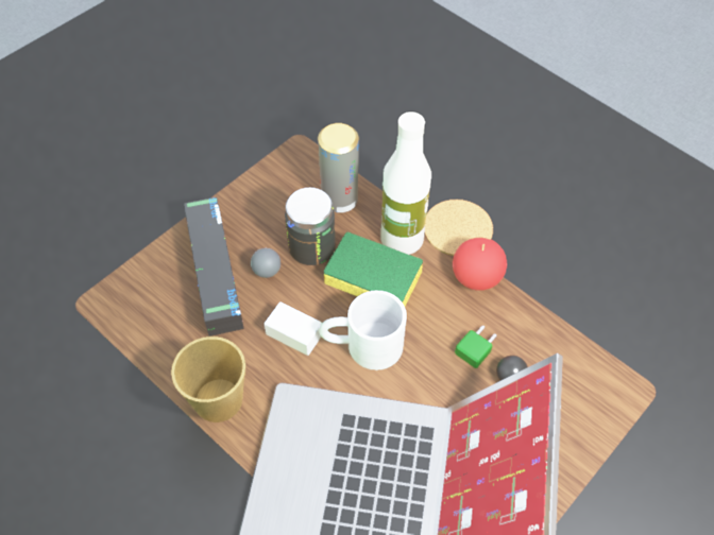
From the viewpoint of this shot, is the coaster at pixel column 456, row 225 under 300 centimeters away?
yes

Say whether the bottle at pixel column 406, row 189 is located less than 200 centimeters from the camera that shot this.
yes

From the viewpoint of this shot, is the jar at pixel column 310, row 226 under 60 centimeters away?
no

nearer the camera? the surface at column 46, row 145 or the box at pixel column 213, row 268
the box at pixel column 213, row 268

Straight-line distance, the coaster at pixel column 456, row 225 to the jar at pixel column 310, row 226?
22.8 centimeters

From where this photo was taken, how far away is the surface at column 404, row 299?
108.9 centimeters

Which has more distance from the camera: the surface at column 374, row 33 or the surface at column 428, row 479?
the surface at column 374, row 33

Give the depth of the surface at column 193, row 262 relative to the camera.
115.1 centimeters

